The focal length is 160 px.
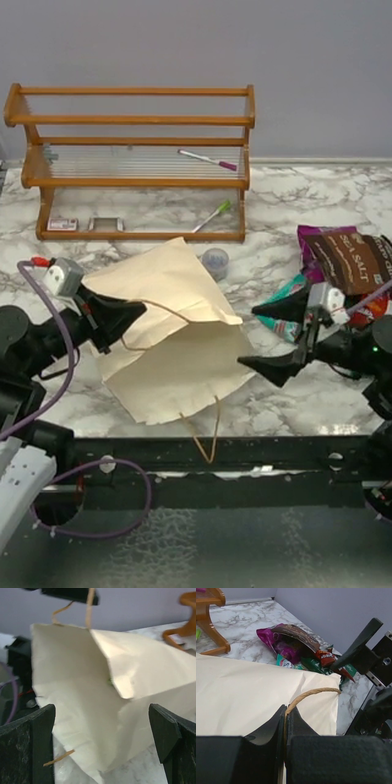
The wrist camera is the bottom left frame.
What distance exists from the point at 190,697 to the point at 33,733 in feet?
0.831

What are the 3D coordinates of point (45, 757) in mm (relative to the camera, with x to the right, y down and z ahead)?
(-41, 56, 126)

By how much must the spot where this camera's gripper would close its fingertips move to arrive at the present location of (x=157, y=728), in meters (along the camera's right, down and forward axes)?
(0.042, 0.014, -0.026)

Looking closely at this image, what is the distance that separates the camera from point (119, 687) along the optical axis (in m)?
0.158

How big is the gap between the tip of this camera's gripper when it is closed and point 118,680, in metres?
0.032

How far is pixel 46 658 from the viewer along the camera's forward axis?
0.341 meters

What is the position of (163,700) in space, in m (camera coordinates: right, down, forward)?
(0.086, 0.018, 0.205)

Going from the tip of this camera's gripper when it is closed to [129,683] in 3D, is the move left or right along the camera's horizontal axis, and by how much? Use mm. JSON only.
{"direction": "right", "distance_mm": 29}

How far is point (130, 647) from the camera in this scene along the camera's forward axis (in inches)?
7.89

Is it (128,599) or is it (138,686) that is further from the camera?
(128,599)

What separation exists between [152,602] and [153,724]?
28.74 inches

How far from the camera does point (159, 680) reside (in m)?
0.200

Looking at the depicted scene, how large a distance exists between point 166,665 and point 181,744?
0.165 meters

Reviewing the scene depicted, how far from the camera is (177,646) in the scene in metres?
0.575

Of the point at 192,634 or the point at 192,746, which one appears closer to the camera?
the point at 192,746

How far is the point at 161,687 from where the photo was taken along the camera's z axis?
0.194 metres

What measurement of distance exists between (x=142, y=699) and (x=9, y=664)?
1.248 ft

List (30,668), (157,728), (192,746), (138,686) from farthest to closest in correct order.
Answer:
(30,668), (138,686), (157,728), (192,746)

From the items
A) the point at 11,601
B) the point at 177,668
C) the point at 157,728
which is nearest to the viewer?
the point at 157,728

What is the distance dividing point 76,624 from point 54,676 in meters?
0.425

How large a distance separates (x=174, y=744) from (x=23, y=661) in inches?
16.21

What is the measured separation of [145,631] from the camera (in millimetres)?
715

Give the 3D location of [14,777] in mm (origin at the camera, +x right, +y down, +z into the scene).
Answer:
(-43, 47, 85)

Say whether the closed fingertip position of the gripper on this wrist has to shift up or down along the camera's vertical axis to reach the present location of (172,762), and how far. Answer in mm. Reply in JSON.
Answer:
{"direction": "down", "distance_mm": 28}

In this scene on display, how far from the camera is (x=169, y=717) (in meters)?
0.102

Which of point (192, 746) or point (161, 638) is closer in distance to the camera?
point (192, 746)

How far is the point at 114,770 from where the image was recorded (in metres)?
0.321
